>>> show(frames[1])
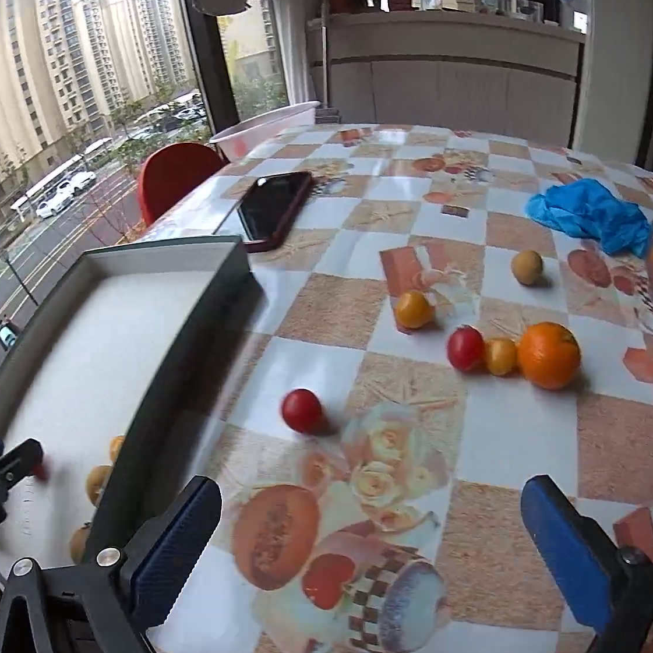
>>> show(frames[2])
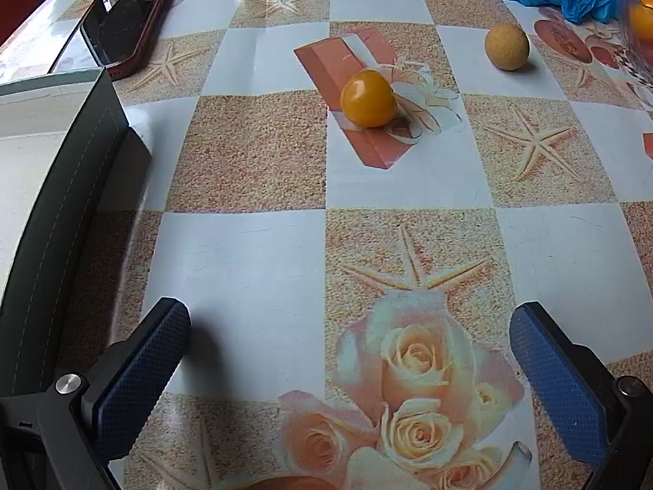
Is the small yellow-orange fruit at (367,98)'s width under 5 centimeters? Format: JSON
{"answer": true}
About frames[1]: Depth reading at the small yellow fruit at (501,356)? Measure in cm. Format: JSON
{"answer_cm": 18.6}
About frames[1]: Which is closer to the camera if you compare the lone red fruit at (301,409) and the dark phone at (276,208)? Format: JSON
{"answer": "lone red fruit"}
